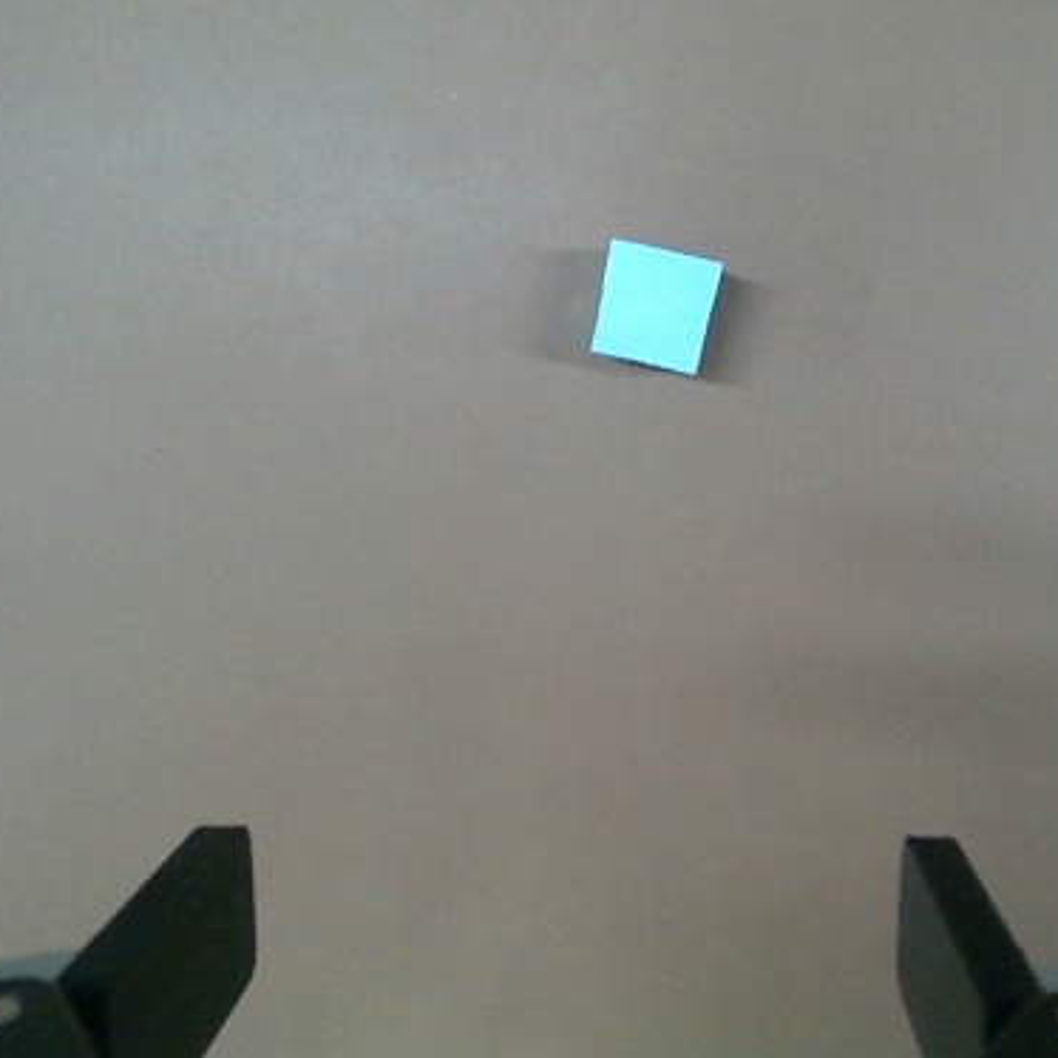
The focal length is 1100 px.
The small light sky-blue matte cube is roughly 5.7 cm across.
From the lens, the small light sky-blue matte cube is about 57.0 cm away.
